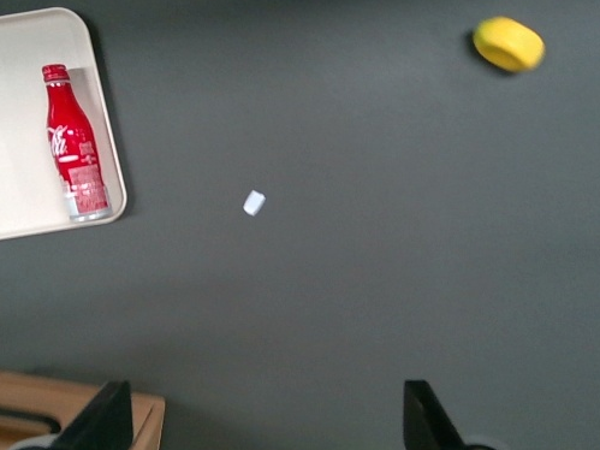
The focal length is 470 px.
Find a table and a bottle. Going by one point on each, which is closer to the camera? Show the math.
Table: at (381, 301), depth ≈ 65.6 cm
Bottle: at (76, 146), depth ≈ 56.1 cm
Compare the depths: 56.1 < 65.6
Closer: bottle
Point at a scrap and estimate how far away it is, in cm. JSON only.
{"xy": [254, 203], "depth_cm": 62.1}
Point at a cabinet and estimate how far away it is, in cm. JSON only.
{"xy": [21, 426], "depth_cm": 55.0}
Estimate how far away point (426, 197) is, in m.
0.63
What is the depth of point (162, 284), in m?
0.64
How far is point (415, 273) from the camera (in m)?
0.65
